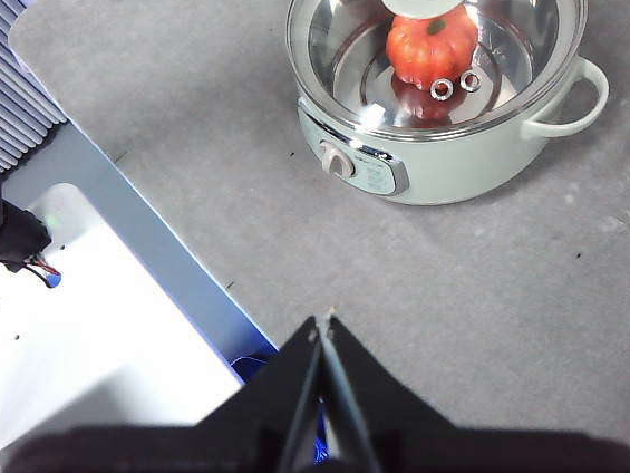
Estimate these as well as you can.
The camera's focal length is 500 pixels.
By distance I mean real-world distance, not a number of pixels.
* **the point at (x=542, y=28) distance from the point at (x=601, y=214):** 175 mm.
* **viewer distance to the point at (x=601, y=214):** 458 mm.
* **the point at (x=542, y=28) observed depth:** 432 mm.
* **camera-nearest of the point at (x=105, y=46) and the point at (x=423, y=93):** The point at (x=423, y=93).
